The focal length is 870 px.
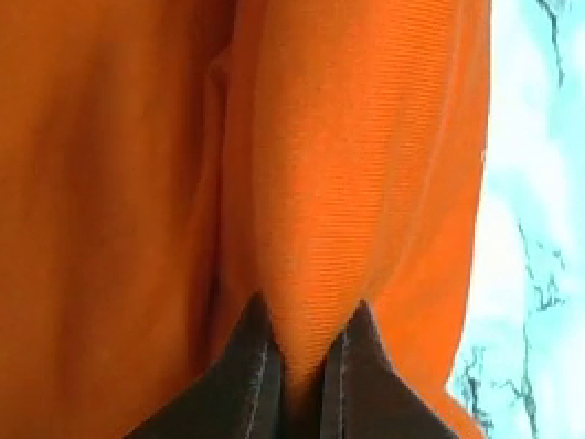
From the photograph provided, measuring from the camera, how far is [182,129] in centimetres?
16.1

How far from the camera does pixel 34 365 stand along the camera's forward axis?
0.150 meters

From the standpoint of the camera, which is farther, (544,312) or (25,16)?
(544,312)

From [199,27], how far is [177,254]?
42 mm

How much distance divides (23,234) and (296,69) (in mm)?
57

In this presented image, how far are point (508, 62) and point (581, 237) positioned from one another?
57 mm

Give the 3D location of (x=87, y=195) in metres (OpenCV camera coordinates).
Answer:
(-0.035, -0.004, 0.153)

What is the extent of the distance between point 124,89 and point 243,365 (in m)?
0.063

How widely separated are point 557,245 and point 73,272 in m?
0.139

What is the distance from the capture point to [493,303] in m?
0.223

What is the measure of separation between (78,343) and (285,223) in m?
0.054

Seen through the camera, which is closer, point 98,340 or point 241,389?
point 241,389

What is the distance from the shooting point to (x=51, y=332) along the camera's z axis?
0.498 ft

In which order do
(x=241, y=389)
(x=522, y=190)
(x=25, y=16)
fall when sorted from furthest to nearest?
(x=522, y=190), (x=25, y=16), (x=241, y=389)

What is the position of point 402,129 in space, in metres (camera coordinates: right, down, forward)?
(0.017, -0.013, 0.128)

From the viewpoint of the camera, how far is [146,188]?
0.518ft

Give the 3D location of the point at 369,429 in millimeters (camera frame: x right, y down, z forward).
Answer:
(8, 22, 90)

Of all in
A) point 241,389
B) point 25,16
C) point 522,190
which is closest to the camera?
point 241,389

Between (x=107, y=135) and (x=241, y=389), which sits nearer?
(x=241, y=389)

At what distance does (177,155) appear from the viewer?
0.527ft

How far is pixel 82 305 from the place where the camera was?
154 mm

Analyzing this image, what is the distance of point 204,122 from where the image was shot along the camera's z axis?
16.3 centimetres

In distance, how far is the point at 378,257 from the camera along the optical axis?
5.13 inches
